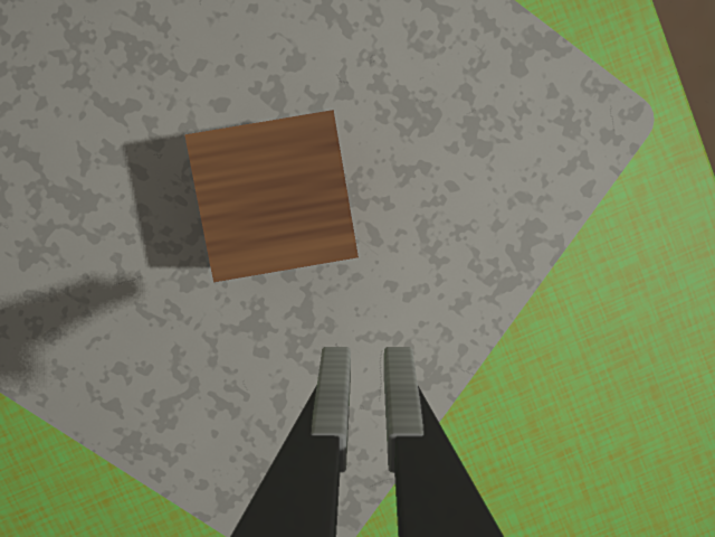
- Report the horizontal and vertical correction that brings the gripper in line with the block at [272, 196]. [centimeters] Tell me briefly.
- Just 3.2 cm left and 1.4 cm up.
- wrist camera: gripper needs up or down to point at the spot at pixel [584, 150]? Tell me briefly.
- Up from the camera's view.
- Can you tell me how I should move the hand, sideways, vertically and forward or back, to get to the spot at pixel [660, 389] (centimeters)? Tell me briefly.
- 13.1 cm right, 8.3 cm down and 12.2 cm forward, gripper frame.
